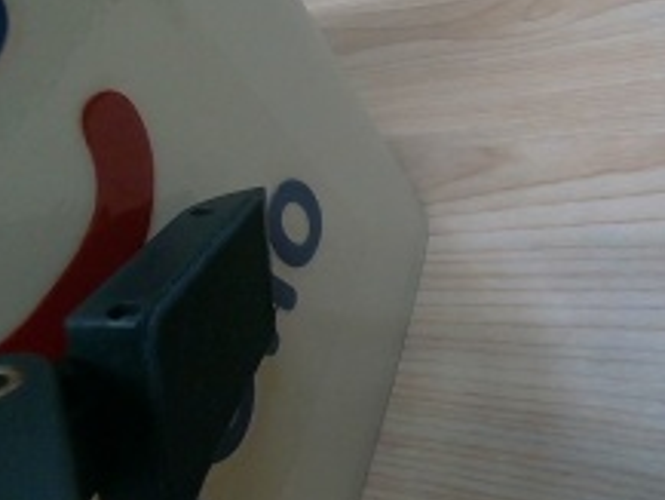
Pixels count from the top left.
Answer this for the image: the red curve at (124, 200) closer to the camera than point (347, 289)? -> yes
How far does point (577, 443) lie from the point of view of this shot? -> about 0.120 metres
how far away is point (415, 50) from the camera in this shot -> about 0.208 metres
